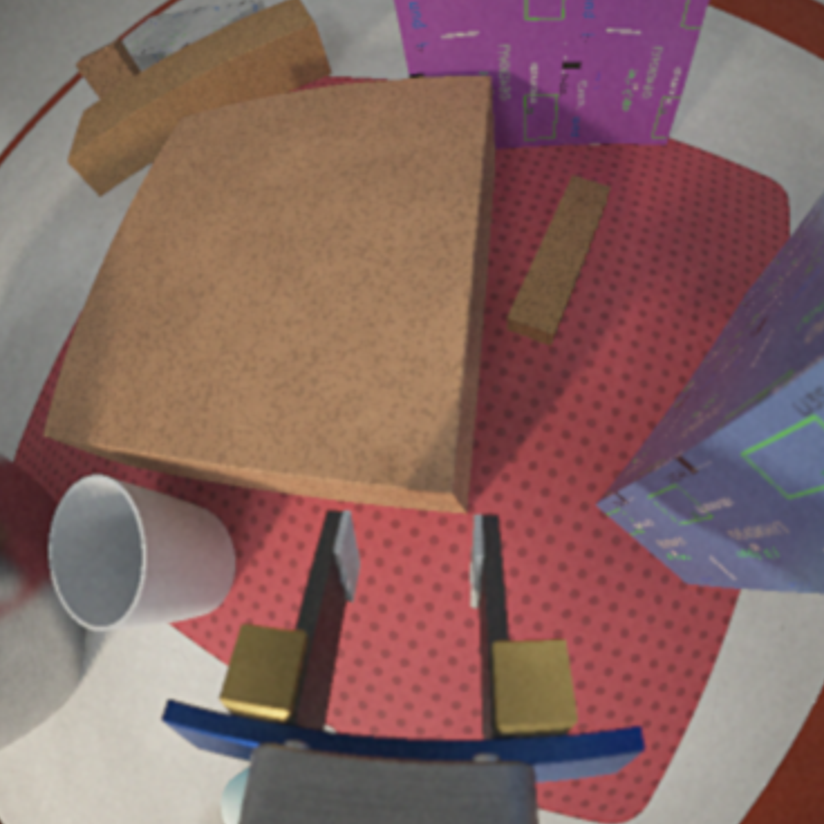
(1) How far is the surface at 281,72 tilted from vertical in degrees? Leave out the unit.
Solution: 0
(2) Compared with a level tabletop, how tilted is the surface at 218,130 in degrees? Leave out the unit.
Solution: 0
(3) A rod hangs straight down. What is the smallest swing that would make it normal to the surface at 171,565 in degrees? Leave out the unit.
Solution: 89
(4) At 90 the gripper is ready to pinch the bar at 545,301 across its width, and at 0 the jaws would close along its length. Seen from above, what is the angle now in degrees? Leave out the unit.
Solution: 66
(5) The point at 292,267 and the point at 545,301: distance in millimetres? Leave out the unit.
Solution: 123
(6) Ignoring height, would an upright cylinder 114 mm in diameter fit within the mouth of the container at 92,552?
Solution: no
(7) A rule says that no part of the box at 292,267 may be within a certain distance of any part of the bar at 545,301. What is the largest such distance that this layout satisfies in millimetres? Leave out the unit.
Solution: 13
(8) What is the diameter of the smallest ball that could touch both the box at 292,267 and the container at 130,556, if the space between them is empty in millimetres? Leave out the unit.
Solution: 12
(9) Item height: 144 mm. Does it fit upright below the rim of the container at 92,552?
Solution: no
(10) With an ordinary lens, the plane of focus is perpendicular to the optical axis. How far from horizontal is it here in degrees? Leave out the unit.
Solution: 20
